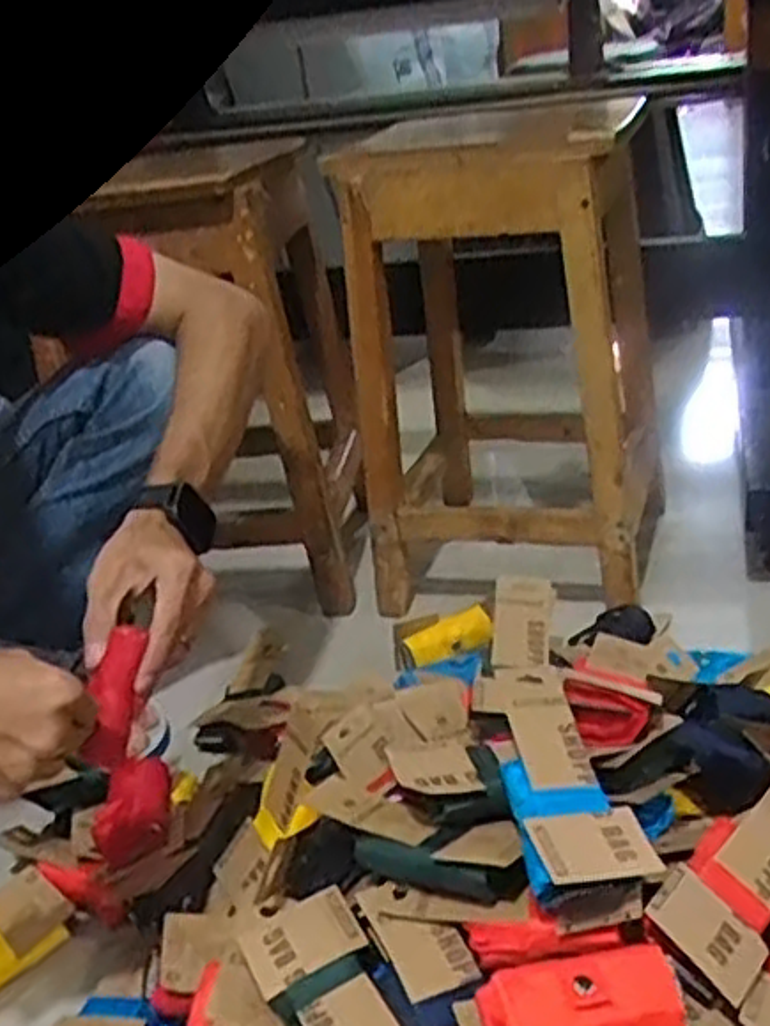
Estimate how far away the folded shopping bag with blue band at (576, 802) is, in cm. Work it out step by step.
Opposite edges: (547, 695), (598, 883)
True size: about 12.0 cm
Apparent size = sqrt((598 - 547)^2 + (883 - 695)^2) = 195 px
Focal length: about 1020 px
Depth = focal length * true size / apparent size = 1020 * 12.0 / 195 = 62.8 cm
